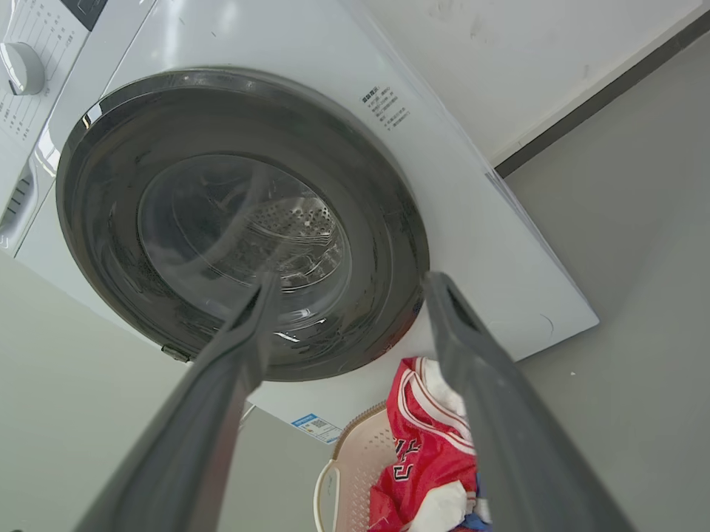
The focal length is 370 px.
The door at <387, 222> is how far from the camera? 41.8 cm.
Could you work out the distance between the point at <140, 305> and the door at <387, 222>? 40.7 cm.
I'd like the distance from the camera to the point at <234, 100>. 34.1 cm.
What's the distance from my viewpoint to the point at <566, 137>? 95.9 cm.
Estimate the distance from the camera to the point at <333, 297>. 56.1 cm.
